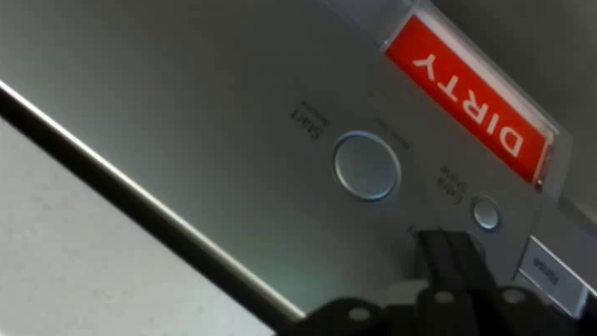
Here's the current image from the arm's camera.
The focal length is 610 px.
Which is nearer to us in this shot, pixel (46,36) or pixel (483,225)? Pixel (46,36)
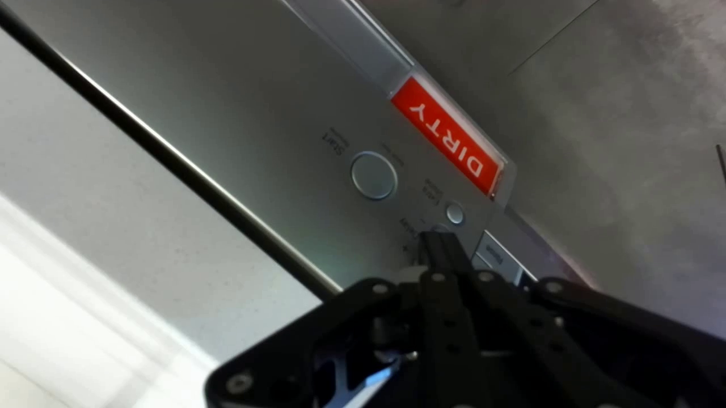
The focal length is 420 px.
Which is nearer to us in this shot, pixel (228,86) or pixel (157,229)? Pixel (157,229)
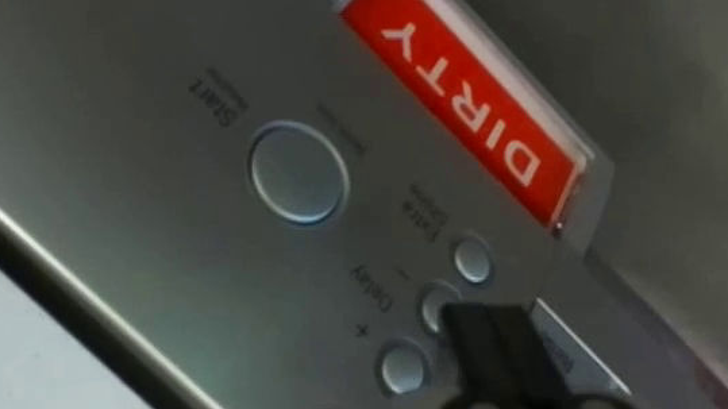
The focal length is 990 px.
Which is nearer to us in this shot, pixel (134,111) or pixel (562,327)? Pixel (134,111)
